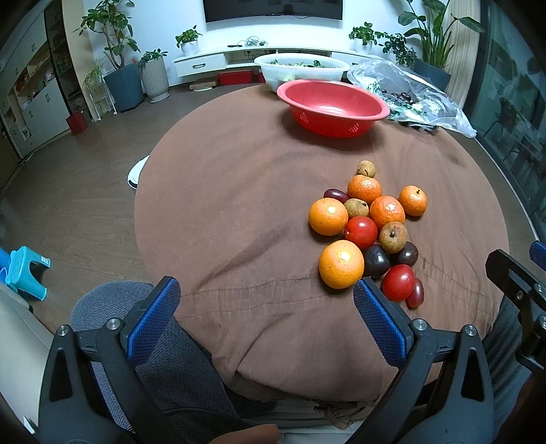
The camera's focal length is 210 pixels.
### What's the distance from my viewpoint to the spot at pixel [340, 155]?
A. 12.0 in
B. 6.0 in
A

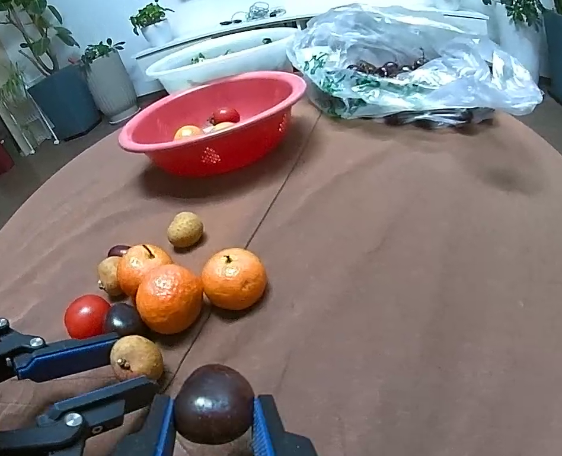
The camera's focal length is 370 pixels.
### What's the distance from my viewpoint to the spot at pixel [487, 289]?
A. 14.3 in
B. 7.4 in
B

